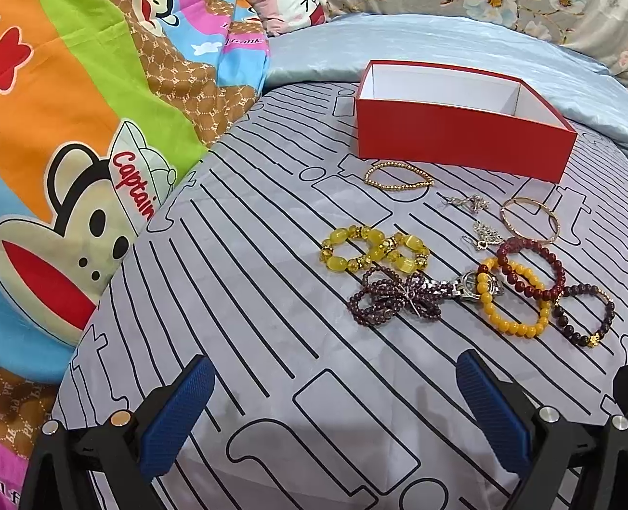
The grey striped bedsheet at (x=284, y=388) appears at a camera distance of 16 cm.
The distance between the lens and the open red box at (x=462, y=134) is 24 cm.
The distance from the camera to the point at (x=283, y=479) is 12 cm.
